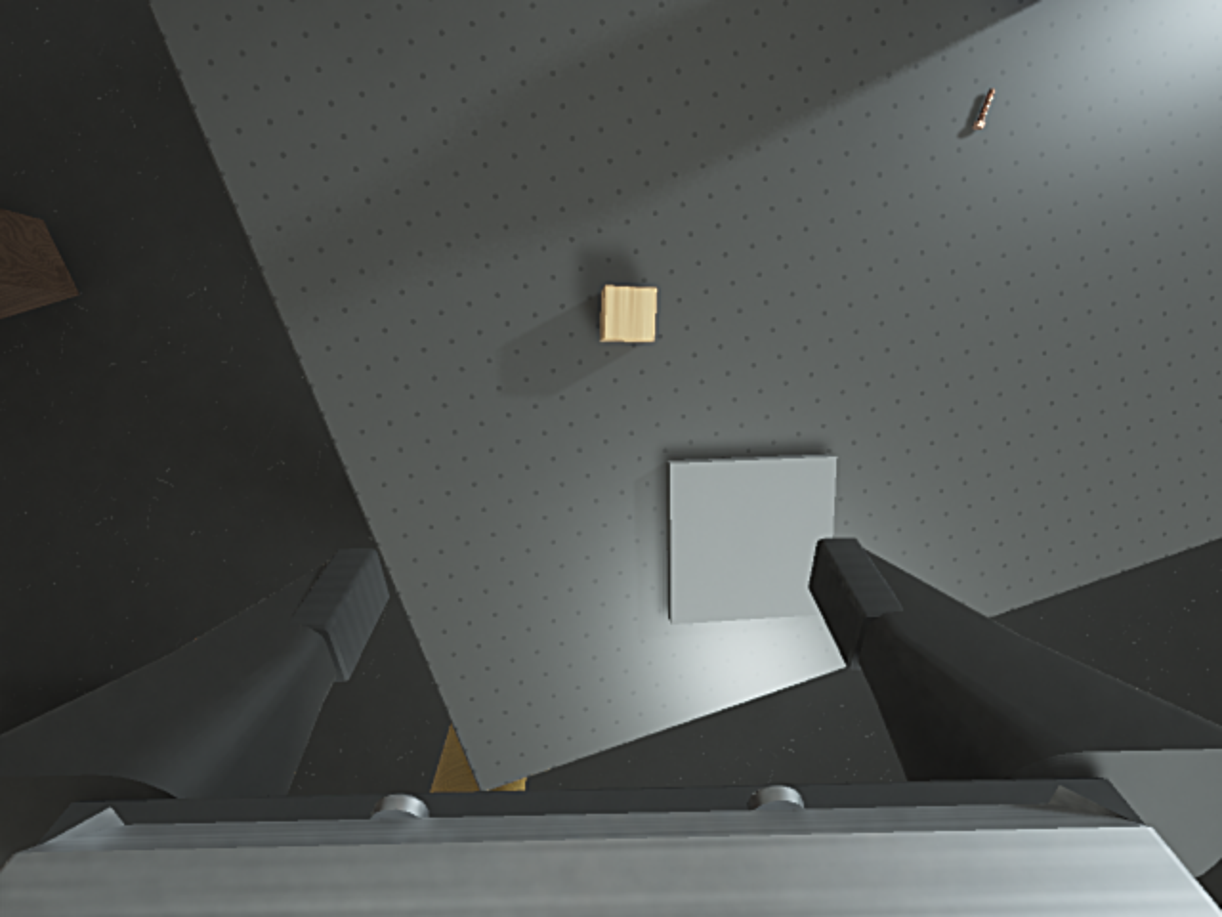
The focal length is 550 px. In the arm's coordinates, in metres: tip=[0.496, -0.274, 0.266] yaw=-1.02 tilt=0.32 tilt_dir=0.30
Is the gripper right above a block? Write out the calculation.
Block: at (629, 314)
Where the gripper would land: (573, 433)
Offset right in the picture ≈ 0.028 m
Offset up in the picture ≈ 0.060 m
Picture right, in the arm's axes = (cos(yaw), sin(yaw)) = (cos(-1.02), sin(-1.02)) = (0.523, -0.852)
Picture up, in the arm's axes = (-sin(yaw), cos(yaw)) = (0.852, 0.523)
Move = offset right · picture right + offset up · picture up = 0.028 · (0.523, -0.852) + 0.060 · (0.852, 0.523) = (0.066, 0.008) m
Target = tip + move = (0.496, -0.274) + (0.066, 0.008) = (0.562, -0.266) m
Distance to move = √(0.066² + 0.008²) = 0.066 m
Lined up (within 0.02 m)? 0.066 ≥ 0.02, so no
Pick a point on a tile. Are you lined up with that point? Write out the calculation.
Tile: at (745, 535)
Where the gripper would land: (573, 433)
Offset right in the picture ≈ 0.094 m
Offset up in the picture ≈ -0.059 m
Picture right, in the arm's axes = (cos(yaw), sin(yaw)) = (cos(-1.02), sin(-1.02)) = (0.523, -0.852)
Picture up, in the arm's axes = (-sin(yaw), cos(yaw)) = (0.852, 0.523)
Move = offset right · picture right + offset up · picture up = 0.094 · (0.523, -0.852) + (-0.059) · (0.852, 0.523) = (-0.001, -0.111) m
Target = tip + move = (0.496, -0.274) + (-0.001, -0.111) = (0.495, -0.385) m
Distance to move = √((-0.001)² + (-0.111)²) = 0.111 m
Lined up (within 0.02 m)? 0.111 ≥ 0.02, so no
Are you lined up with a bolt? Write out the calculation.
Bolt: at (984, 111)
Where the gripper would land: (573, 433)
Offset right in the picture ≈ 0.217 m
Offset up in the picture ≈ 0.162 m
Picture right, in the arm's axes = (cos(yaw), sin(yaw)) = (cos(-1.02), sin(-1.02)) = (0.523, -0.852)
Picture up, in the arm's axes = (-sin(yaw), cos(yaw)) = (0.852, 0.523)
Move = offset right · picture right + offset up · picture up = 0.217 · (0.523, -0.852) + 0.162 · (0.852, 0.523) = (0.252, -0.100) m
Target = tip + move = (0.496, -0.274) + (0.252, -0.100) = (0.748, -0.374) m
Distance to move = √(0.252² + (-0.100)²) = 0.271 m
Lined up (within 0.02 m)? 0.271 ≥ 0.02, so no
